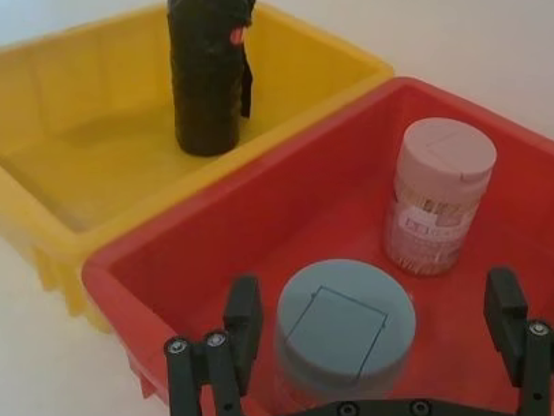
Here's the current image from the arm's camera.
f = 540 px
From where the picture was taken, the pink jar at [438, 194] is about 27.3 cm away.
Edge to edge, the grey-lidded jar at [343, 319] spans 4.8 cm.
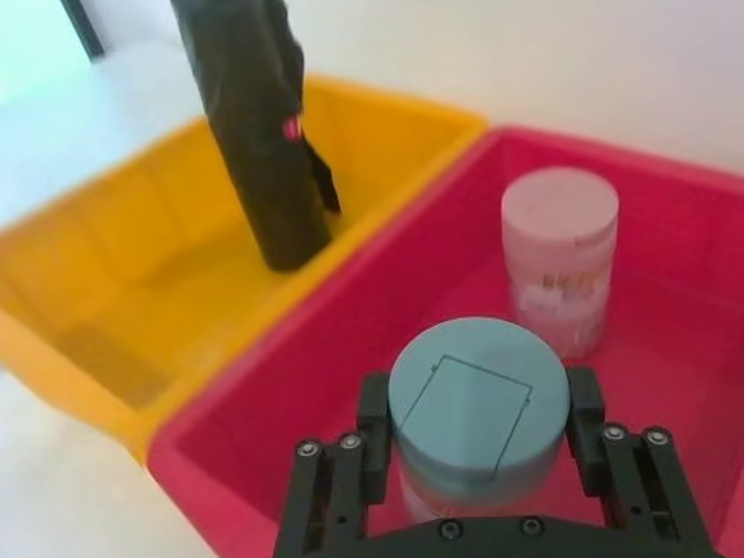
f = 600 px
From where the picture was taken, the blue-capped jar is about 15.3 cm away.
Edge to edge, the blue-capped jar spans 4.7 cm.
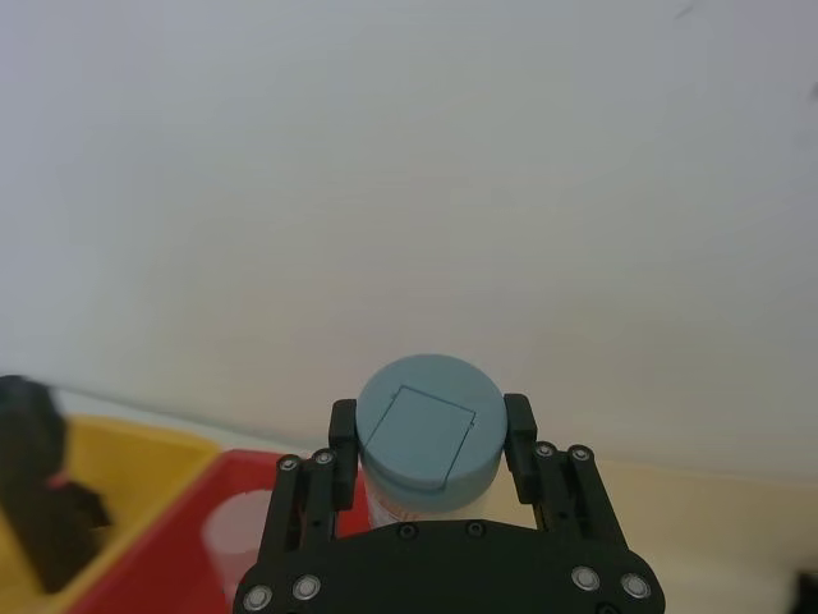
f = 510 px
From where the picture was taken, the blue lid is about 15.2 cm away.
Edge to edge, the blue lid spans 4.5 cm.
